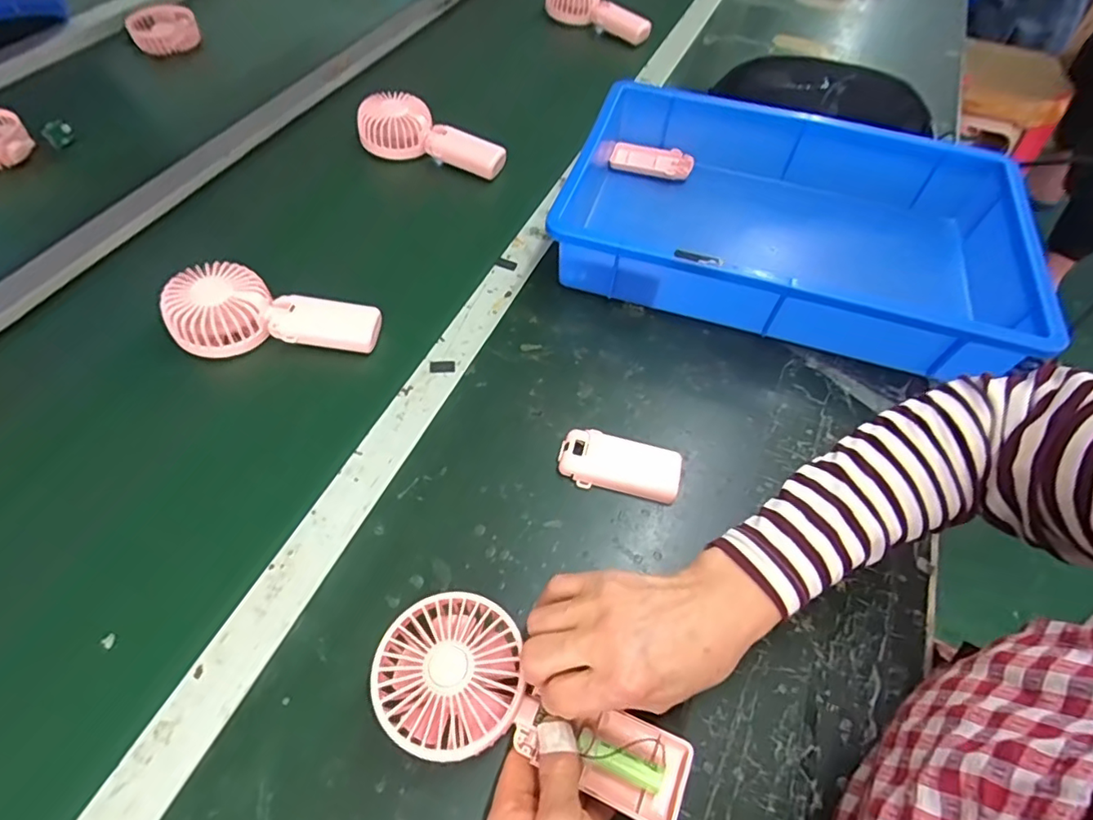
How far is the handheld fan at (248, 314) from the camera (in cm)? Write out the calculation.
Endpoints: (161, 317), (379, 309)
True size ~ 19.7 cm
Size in pixels = sqrt((379 - 161)**2 + (317 - 309)**2) = 218 px
Focal length ~ 570 px
Distance from the camera = focal length * true size / size in pixels = 570 * 19.7 / 218 = 51.5 cm
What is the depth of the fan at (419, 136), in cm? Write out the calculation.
Endpoints: (357, 119), (505, 149)
True size ~ 18.8 cm
Size in pixels = sqrt((505 - 357)**2 + (149 - 119)**2) = 151 px
Distance from the camera = focal length * true size / size in pixels = 570 * 18.8 / 151 = 71.0 cm
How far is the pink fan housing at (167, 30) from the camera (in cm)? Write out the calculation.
Endpoints: (125, 29), (200, 29)
True size ~ 10.8 cm
Size in pixels = 200 - 125 = 75 px
Distance from the camera = focal length * true size / size in pixels = 570 * 10.8 / 75 = 82.1 cm
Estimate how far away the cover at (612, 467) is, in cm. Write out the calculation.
Endpoints: (558, 453), (681, 476)
True size ~ 9.9 cm
Size in pixels = sqrt((681 - 558)**2 + (476 - 453)**2) = 125 px
Distance from the camera = focal length * true size / size in pixels = 570 * 9.9 / 125 = 45.1 cm
